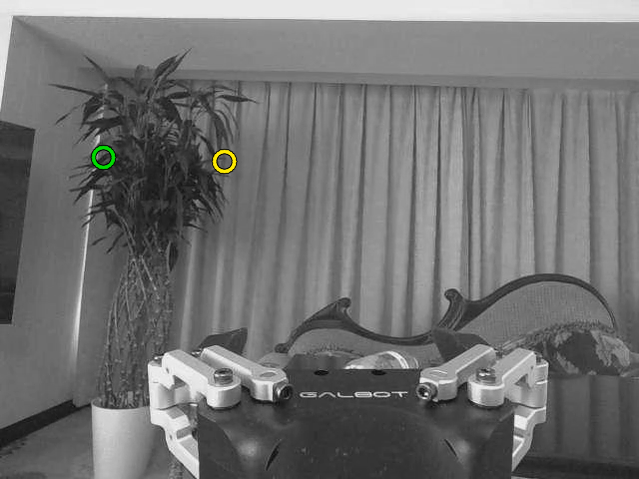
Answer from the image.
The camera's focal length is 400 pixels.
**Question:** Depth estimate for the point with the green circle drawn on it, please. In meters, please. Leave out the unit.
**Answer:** 1.77

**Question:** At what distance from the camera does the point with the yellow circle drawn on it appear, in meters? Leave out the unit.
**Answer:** 2.68

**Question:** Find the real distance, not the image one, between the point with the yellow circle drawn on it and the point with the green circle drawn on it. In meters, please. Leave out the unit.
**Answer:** 0.98

